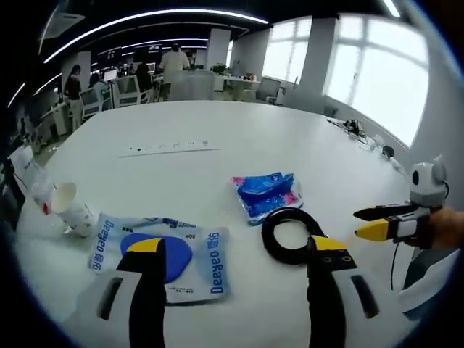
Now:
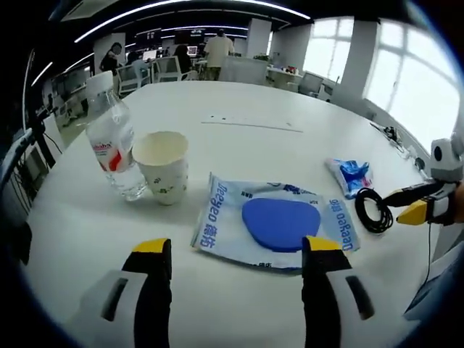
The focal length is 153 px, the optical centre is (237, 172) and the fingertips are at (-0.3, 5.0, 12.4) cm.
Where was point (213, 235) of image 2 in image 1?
[100, 262]
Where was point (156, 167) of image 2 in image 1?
[60, 213]
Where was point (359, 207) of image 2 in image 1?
[268, 234]
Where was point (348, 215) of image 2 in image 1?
[223, 253]
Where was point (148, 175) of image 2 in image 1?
[61, 218]
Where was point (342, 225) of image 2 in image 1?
[215, 265]
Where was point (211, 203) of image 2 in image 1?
[98, 237]
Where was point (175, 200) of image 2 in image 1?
[87, 233]
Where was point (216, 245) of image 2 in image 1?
[101, 269]
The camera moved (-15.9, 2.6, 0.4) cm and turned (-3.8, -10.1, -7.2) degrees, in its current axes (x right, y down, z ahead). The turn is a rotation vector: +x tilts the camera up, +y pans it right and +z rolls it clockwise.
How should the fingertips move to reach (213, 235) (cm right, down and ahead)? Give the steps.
Match in image 1: (100, 262)
Lens distortion: too large to triangulate
Depth ≈ 16.0 cm
Right of the camera ≈ -2.7 cm
Down from the camera ≈ 7.1 cm
Offset = (right, down, depth) − fingertips = (-2.7, 7.1, 16.0) − (-0.3, 5.0, 12.4) = (-2.4, 2.1, 3.6) cm
Between the fingers? no
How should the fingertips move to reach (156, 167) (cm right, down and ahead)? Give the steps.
Match in image 1: (60, 213)
Lens distortion: too large to triangulate
Depth ≈ 13.7 cm
Right of the camera ≈ -8.0 cm
Down from the camera ≈ -0.6 cm
Offset = (right, down, depth) − fingertips = (-8.0, -0.6, 13.7) − (-0.3, 5.0, 12.4) = (-7.7, -5.6, 1.3) cm
Between the fingers? no
